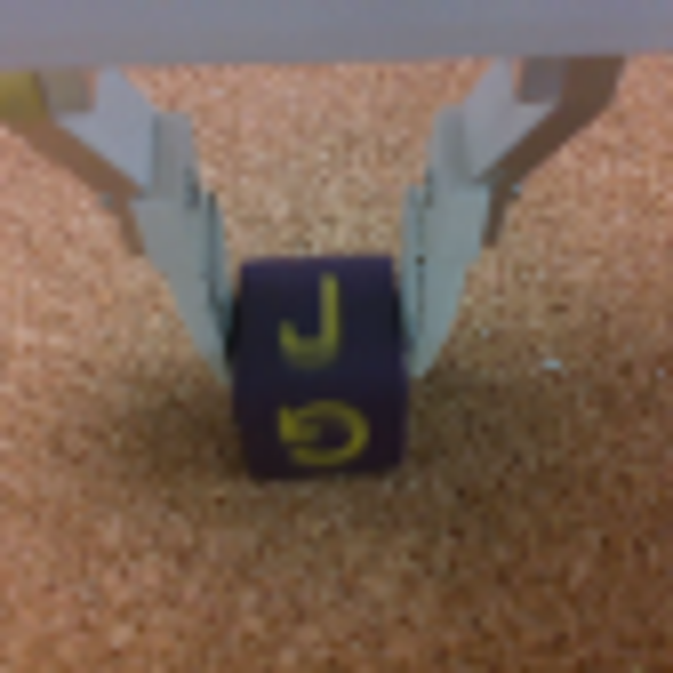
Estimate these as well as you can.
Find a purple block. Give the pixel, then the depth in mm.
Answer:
(308, 364), 165 mm
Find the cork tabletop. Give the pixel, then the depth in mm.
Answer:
(124, 524), 179 mm
